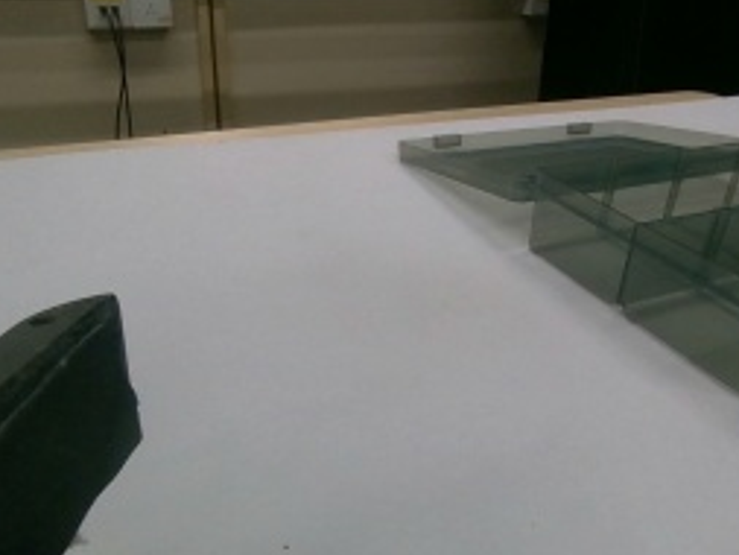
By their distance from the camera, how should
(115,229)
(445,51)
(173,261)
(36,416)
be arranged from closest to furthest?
(36,416) → (173,261) → (115,229) → (445,51)

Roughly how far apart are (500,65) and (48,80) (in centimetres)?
112.8

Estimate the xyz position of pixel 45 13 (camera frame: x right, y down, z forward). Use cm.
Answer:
(-64.5, -52.6, 125.6)

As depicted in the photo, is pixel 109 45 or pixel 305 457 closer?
pixel 305 457

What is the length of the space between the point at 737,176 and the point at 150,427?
1.126ft

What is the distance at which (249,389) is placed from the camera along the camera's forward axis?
21.5cm

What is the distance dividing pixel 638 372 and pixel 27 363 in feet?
0.69

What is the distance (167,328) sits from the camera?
0.799 feet

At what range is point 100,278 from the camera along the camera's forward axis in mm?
275

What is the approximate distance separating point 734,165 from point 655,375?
19.5 centimetres

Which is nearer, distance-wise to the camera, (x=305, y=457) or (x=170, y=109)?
(x=305, y=457)

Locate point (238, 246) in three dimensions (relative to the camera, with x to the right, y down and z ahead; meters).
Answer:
(-0.063, -0.015, 0.304)

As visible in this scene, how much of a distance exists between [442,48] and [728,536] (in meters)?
1.62

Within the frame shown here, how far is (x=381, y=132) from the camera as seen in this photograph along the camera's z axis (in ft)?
1.53

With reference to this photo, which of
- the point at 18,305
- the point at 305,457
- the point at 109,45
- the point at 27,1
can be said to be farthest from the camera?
the point at 109,45

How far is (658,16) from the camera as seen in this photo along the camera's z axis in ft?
3.90

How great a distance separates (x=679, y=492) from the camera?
182 mm

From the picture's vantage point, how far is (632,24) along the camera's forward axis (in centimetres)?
124.9

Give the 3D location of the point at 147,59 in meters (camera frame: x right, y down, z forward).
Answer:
(-0.483, -0.473, 1.376)

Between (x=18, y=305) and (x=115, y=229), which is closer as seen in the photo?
(x=18, y=305)

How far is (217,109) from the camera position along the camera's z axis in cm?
148.7

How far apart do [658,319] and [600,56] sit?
1.26 metres

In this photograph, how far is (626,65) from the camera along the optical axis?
1.28 m
